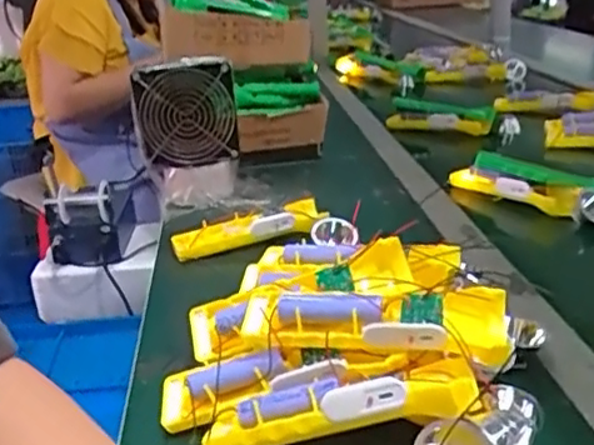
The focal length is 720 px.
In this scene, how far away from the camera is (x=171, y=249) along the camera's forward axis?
2.428 feet

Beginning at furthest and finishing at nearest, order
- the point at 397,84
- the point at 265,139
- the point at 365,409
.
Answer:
the point at 397,84 > the point at 265,139 > the point at 365,409

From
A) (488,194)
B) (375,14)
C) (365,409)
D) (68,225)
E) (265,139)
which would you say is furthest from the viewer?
(375,14)

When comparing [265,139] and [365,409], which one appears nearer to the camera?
[365,409]

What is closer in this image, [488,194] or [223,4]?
[488,194]

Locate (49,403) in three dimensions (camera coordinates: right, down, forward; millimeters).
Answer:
(-116, 85, 336)

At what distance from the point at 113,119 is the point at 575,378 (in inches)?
51.15

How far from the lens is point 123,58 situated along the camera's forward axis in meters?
1.589

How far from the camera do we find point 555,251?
2.566 ft

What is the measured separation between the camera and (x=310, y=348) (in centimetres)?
45.7

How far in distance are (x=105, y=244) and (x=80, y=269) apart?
3.07 inches

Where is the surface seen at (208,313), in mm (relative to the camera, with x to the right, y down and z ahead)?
(-65, 67, 531)

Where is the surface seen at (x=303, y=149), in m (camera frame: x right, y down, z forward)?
(0.009, -0.103, 1.025)

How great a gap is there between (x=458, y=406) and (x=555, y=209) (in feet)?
1.440

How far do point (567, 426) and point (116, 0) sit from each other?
1.414 m

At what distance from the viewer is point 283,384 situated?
450 mm

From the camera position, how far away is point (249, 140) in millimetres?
988

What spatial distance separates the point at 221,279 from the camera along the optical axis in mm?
702

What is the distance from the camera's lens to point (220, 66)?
84.2 centimetres

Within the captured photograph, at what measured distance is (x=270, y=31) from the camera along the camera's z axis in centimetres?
103.5

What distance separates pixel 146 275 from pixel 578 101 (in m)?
0.723

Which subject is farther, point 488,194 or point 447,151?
point 447,151

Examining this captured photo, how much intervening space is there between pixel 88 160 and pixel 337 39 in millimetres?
846
